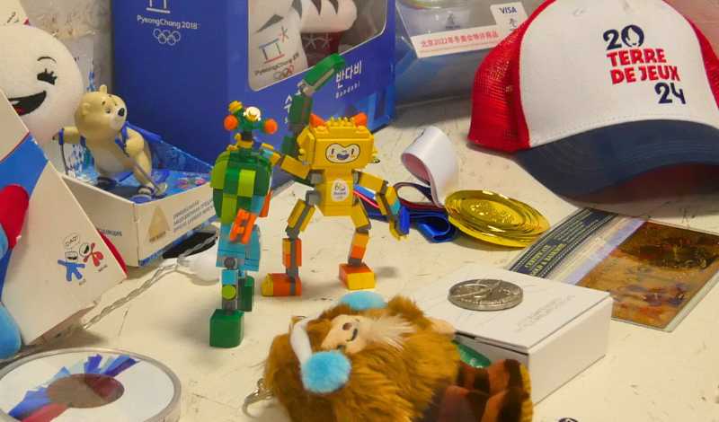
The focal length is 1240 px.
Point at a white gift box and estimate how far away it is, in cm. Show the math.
Position in the image: (529, 325)
Endpoints: (412, 296), (607, 345)
Span in the image = √((607 − 412)² + (345 − 296)²) = 201 px
Physical span ≈ 8.8 cm
Distance from the camera = focal length × physical span ÷ span in the image = 1240 × 8.8 ÷ 201 = 54.3 cm
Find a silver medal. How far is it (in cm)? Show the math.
Position in the image: (485, 294)
Endpoints: (449, 294), (522, 294)
Span in the image = 522 − 449 = 73 px
Physical span ≈ 3.3 cm
Distance from the camera = focal length × physical span ÷ span in the image = 1240 × 3.3 ÷ 73 = 56.1 cm
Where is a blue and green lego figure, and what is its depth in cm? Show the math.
Position in the image: (240, 218)
Endpoints: (227, 346), (249, 107)
Span in the image = √((249 − 227)² + (346 − 107)²) = 240 px
Physical span ≈ 10.8 cm
Distance from the camera = focal length × physical span ÷ span in the image = 1240 × 10.8 ÷ 240 = 55.8 cm
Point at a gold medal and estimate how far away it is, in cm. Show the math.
Position in the image: (495, 217)
Endpoints: (445, 204), (545, 231)
Span in the image = √((545 − 445)² + (231 − 204)²) = 104 px
Physical span ≈ 5.9 cm
Distance from the camera = focal length × physical span ÷ span in the image = 1240 × 5.9 ÷ 104 = 70.3 cm
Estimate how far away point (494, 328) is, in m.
0.534
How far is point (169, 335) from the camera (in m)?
0.573
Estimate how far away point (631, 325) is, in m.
0.593
